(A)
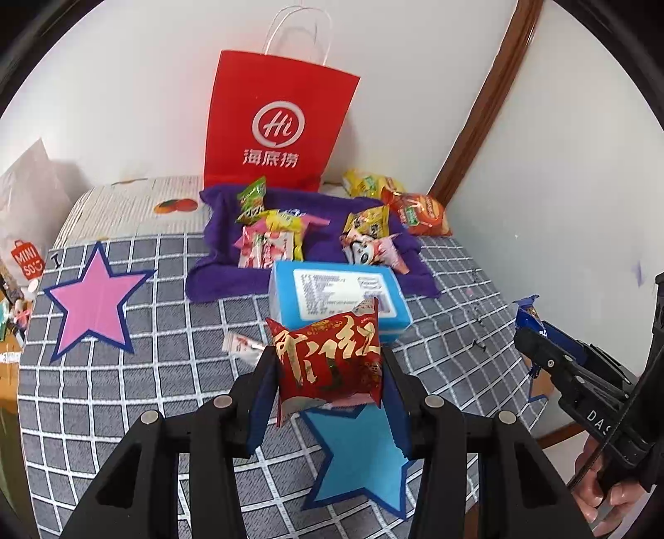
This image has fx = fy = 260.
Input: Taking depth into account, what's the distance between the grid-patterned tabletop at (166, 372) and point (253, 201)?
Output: Roughly 0.268 m in a straight line.
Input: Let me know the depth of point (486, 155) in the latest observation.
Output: Somewhere near 0.587 m.
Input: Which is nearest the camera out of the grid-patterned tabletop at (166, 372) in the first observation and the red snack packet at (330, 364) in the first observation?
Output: The red snack packet is closest.
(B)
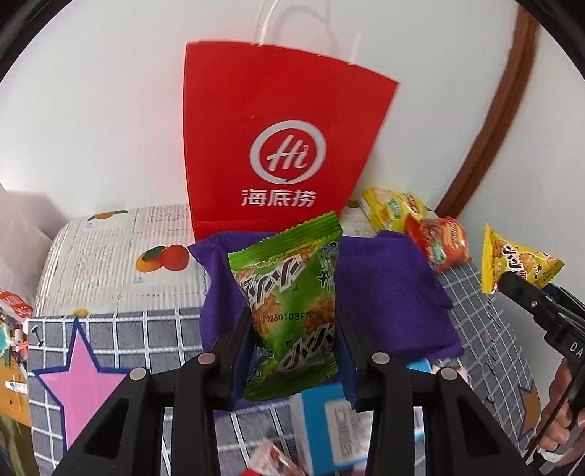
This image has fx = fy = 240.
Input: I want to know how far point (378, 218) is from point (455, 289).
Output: Just about 0.217 m.
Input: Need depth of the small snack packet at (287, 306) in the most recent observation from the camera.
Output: 0.092 m, roughly.
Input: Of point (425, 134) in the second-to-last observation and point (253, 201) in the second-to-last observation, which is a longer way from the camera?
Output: point (425, 134) in the second-to-last observation
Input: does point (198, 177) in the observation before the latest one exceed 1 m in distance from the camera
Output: no
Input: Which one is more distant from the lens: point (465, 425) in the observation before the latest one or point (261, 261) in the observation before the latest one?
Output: The farther one is point (261, 261) in the observation before the latest one.
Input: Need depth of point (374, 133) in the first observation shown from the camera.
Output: Somewhere near 0.539 m.
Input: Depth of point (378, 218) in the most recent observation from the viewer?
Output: Maybe 0.428 m.
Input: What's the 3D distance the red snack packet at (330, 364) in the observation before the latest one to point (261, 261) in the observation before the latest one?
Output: Somewhere around 0.242 m.
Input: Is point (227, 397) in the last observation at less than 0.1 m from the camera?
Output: yes
